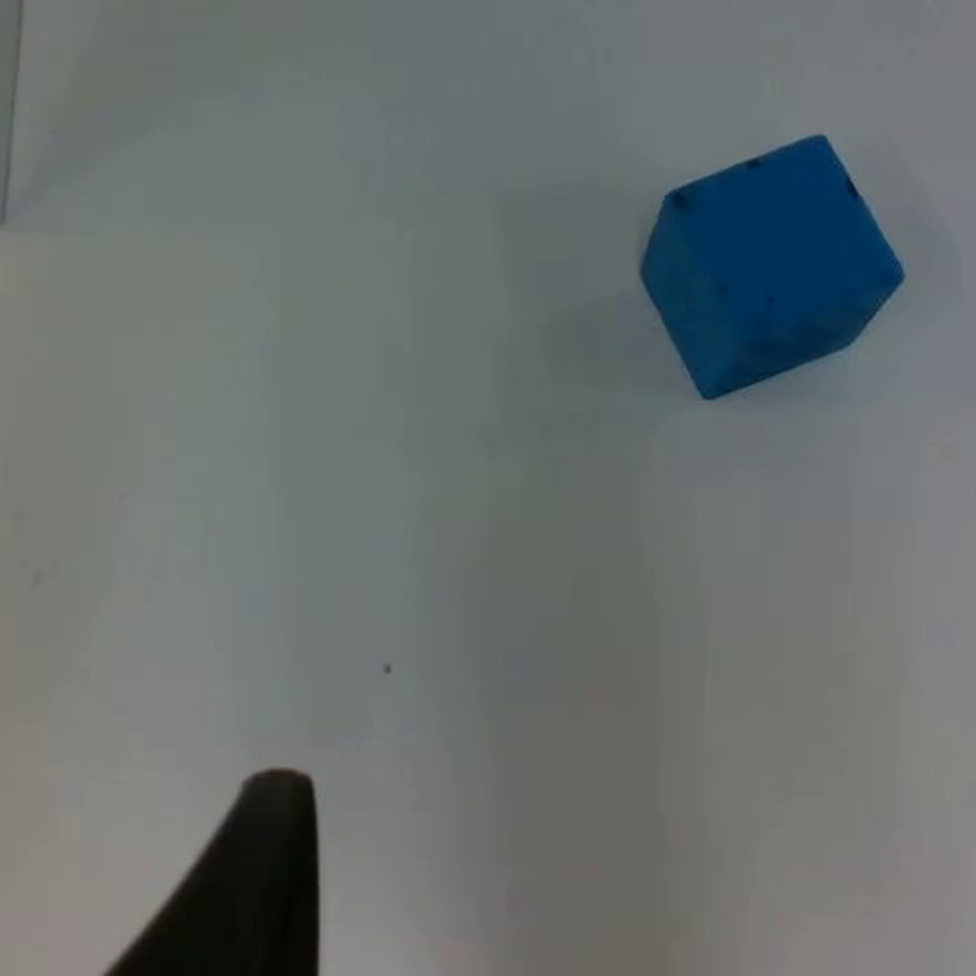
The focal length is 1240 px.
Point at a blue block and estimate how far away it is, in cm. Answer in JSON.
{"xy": [775, 263], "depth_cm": 34.5}
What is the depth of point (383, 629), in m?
0.375
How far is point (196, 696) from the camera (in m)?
0.373
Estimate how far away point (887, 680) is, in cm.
36.1
